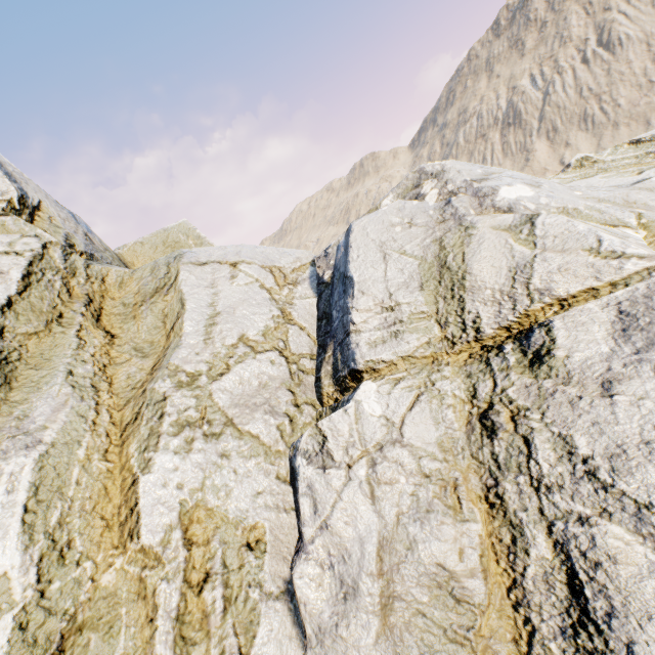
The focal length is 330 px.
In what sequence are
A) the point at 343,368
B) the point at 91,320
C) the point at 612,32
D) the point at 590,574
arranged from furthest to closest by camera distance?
the point at 612,32
the point at 91,320
the point at 343,368
the point at 590,574

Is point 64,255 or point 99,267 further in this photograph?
point 99,267

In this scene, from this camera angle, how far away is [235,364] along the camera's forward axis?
570cm

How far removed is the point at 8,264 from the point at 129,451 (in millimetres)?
3792

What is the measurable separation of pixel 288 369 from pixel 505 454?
146 inches

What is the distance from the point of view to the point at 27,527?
11.0 ft

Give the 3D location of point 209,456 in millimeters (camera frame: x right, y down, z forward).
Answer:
(-1648, 1805, 4566)

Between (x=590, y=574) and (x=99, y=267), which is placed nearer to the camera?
(x=590, y=574)

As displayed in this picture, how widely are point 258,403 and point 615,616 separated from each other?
4.56m

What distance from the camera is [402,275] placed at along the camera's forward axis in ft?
17.2

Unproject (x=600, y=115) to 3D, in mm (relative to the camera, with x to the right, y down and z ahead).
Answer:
(36436, -28369, 43750)

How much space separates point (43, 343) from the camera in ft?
17.3

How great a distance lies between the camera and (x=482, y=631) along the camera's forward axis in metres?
3.09

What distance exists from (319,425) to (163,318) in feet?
13.1

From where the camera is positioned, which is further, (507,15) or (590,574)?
(507,15)

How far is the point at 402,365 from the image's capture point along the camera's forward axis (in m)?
4.67

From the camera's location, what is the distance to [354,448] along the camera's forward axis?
421 centimetres

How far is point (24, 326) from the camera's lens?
5086 millimetres

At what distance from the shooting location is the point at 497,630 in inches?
121

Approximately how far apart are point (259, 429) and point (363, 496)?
2.01 m

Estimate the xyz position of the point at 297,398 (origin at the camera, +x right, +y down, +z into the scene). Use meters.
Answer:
(-0.53, 1.26, 5.80)

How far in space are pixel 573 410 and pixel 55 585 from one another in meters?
5.48

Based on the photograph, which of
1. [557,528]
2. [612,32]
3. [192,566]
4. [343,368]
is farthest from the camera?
[612,32]
